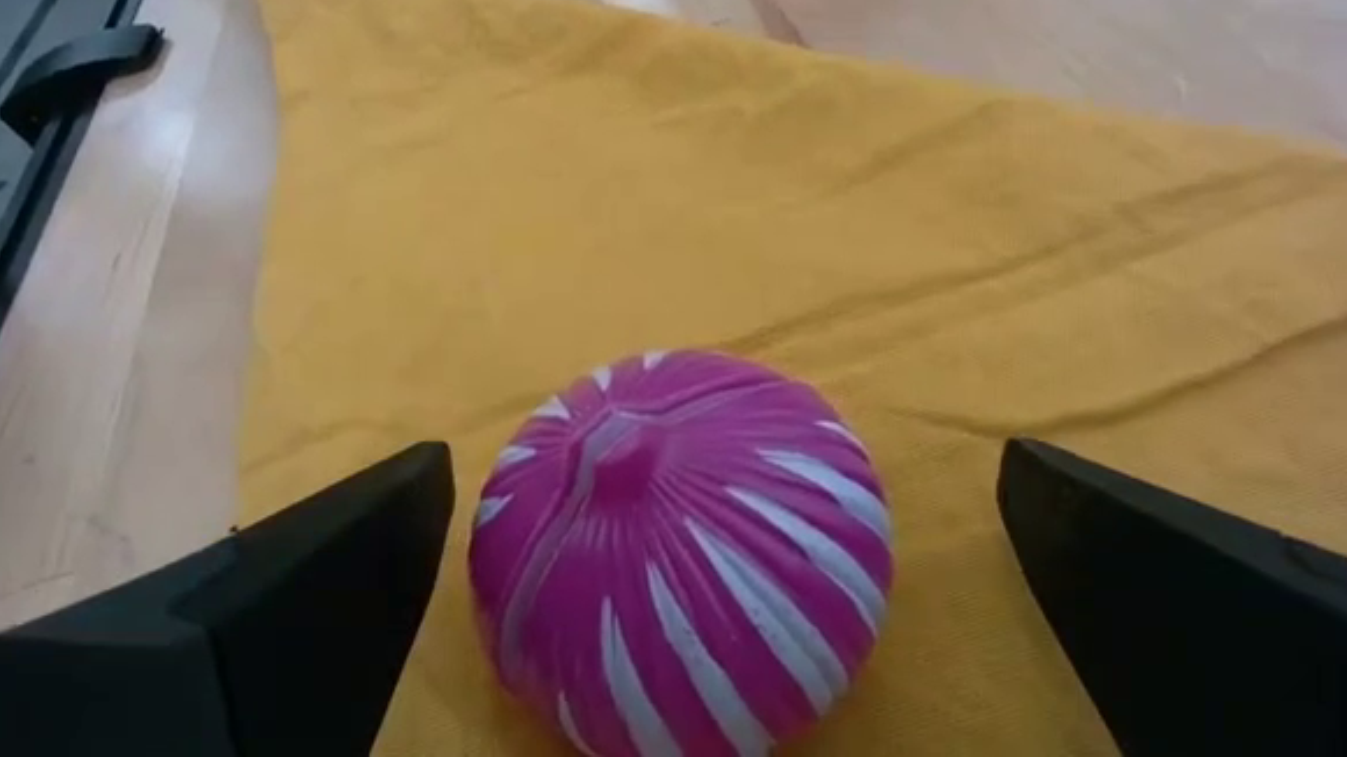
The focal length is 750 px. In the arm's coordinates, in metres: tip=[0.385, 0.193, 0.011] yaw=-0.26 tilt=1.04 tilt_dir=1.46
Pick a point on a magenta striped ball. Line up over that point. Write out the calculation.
Magenta striped ball: at (683, 549)
Going straight down, the gripper lands at: (723, 471)
Gap right in the image ≈ -0.002 m
Gap up in the image ≈ -0.019 m
Image right, in the arm's axes = (cos(yaw), sin(yaw)) = (cos(-0.26), sin(-0.26)) = (0.966, -0.257)
Image up, in the arm's axes = (-sin(yaw), cos(yaw)) = (0.257, 0.966)
Move = gap right × image right + gap up × image up = -0.002 × (0.966, -0.257) + (-0.019) × (0.257, 0.966) = (-0.007, -0.018) m
New position = tip + move = (0.385, 0.193) + (-0.007, -0.018) = (0.378, 0.175) m
Distance to move = √((-0.007)² + (-0.018)²) = 0.019 m
Lined up before moving (within 0.02 m)? 0.019 < 0.02, so yes
